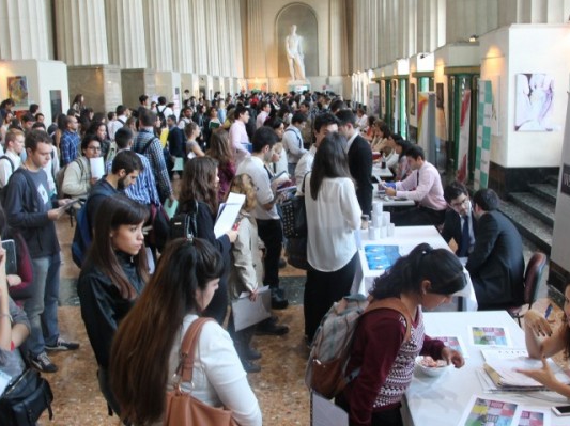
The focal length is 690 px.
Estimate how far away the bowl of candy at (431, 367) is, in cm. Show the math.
Opposite edges: (416, 360), (447, 368)
Physical size ≈ 14.3 cm
Size in pixels = √((447 - 416)² + (368 - 360)²) = 32 px
Depth = focal length × physical size / size in pixels = 690 × 14.3 / 32 = 308.3 cm
